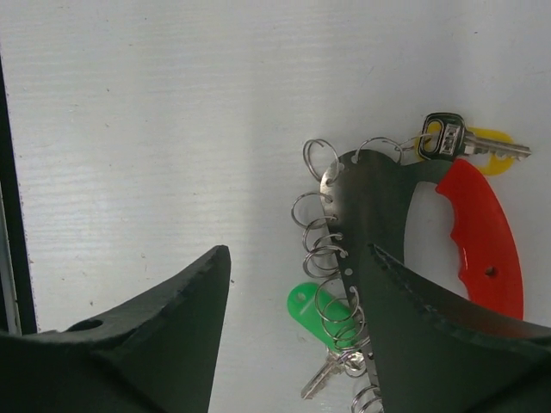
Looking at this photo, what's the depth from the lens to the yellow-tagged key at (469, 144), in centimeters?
17.8
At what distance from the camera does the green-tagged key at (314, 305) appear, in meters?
0.207
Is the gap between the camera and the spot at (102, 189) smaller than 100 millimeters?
Nope
